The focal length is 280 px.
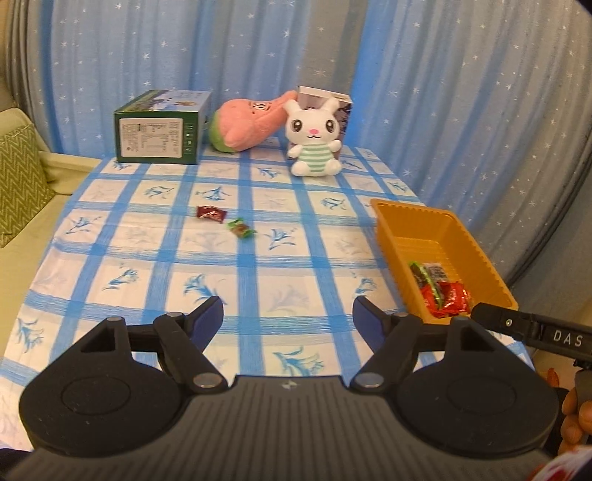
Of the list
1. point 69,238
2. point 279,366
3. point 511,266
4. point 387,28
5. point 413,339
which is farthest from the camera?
point 511,266

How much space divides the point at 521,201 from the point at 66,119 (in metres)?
2.157

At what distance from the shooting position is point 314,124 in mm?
587

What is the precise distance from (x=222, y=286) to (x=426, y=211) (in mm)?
417

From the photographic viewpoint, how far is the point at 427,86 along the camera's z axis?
737mm

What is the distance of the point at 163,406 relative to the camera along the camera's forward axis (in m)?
0.048

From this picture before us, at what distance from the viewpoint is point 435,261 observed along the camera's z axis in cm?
49.6

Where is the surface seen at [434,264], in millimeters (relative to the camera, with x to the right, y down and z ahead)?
(264, 56, 452)

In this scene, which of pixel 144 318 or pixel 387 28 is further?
pixel 387 28

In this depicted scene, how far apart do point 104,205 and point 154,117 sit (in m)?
0.225

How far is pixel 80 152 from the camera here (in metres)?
1.014

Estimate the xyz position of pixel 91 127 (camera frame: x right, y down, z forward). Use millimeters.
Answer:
(-887, -479, 942)

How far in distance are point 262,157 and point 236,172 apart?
0.370 feet

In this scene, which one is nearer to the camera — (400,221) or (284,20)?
(400,221)

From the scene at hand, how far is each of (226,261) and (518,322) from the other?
371 mm

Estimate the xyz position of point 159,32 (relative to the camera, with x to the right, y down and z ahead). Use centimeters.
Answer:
(-43.8, -68.3, 67.2)

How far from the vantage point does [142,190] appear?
1.622ft

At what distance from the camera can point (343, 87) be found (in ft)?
2.567

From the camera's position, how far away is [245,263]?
1.344 feet

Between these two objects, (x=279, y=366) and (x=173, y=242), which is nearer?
(x=279, y=366)

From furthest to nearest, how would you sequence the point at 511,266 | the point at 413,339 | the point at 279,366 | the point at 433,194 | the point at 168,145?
1. the point at 511,266
2. the point at 433,194
3. the point at 168,145
4. the point at 279,366
5. the point at 413,339

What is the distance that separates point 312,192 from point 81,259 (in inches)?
18.61

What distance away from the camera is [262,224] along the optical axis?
0.484m
